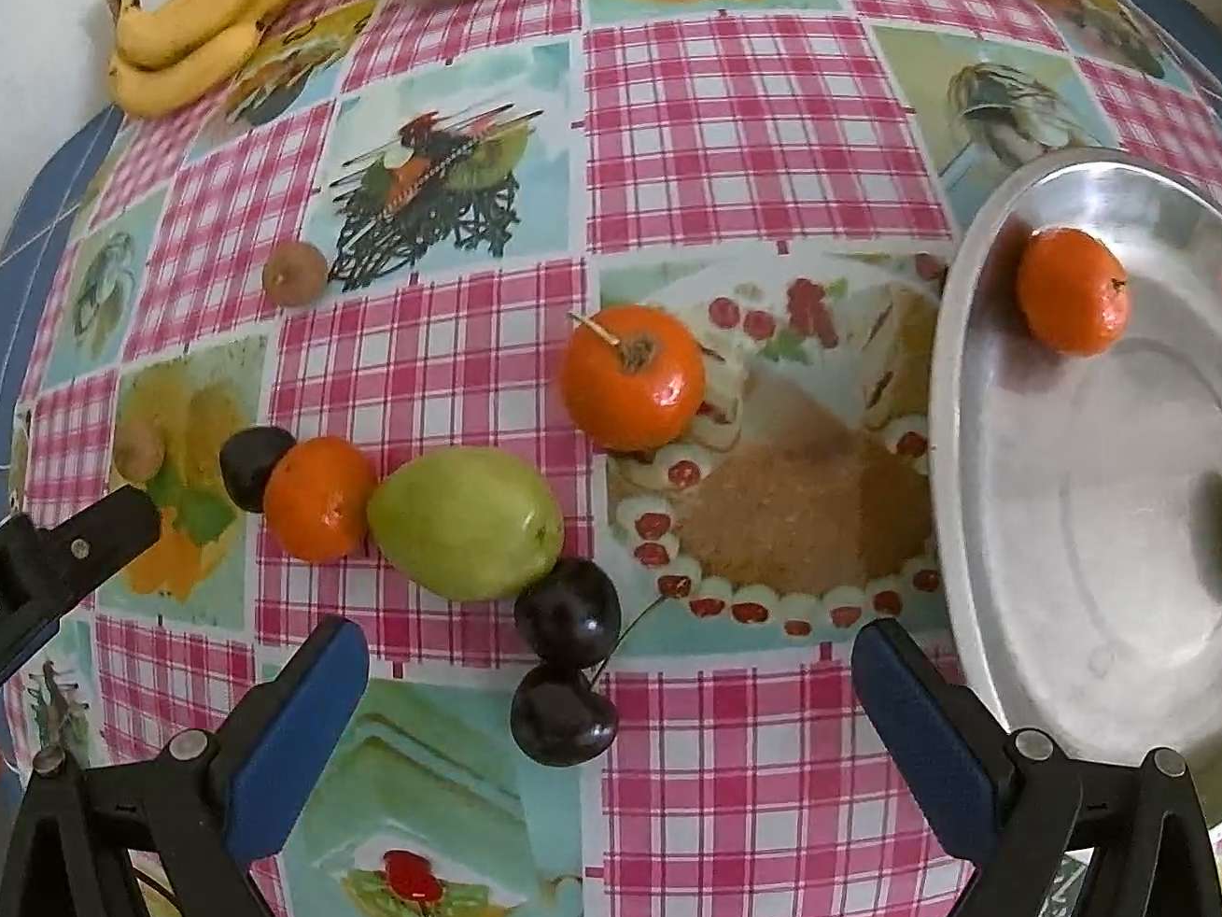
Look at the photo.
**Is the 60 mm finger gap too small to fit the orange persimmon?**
No

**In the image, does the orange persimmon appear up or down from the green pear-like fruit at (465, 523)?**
up

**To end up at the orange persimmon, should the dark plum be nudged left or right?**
right

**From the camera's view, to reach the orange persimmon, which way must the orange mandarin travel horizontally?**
right

